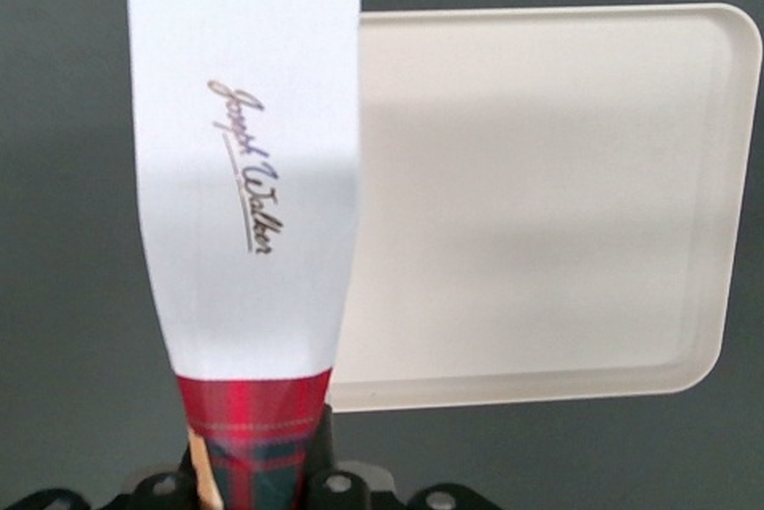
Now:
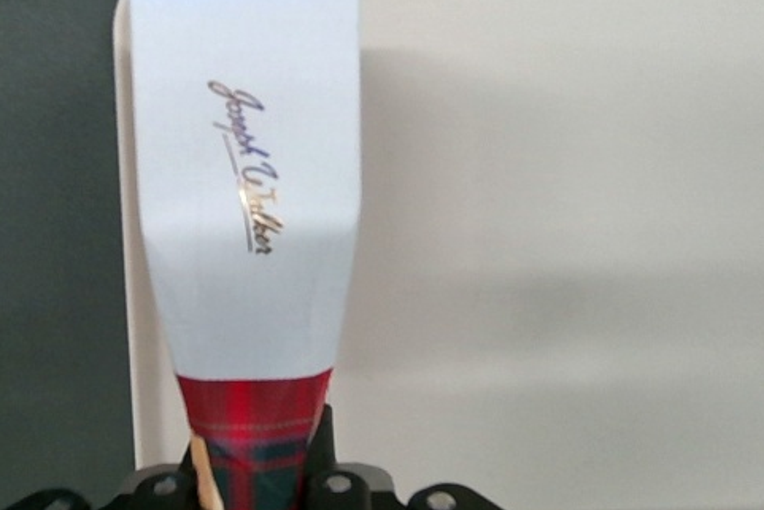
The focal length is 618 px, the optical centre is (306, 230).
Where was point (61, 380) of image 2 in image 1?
hidden
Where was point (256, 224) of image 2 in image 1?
moved
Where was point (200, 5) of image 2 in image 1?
moved
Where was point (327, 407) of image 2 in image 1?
on the gripper
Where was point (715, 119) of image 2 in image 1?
[579, 126]
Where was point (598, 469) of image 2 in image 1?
[511, 356]
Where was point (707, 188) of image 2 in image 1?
[576, 171]
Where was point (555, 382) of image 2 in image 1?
[481, 301]
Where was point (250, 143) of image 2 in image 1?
moved
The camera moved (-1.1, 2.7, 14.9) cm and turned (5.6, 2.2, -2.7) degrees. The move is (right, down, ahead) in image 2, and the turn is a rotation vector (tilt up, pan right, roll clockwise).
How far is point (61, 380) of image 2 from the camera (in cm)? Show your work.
Match in image 1: hidden, so can't triangulate
Depth: about 27.1 cm
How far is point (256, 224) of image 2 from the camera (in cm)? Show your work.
Match in image 1: it moved, so can't triangulate
Depth: about 11.6 cm
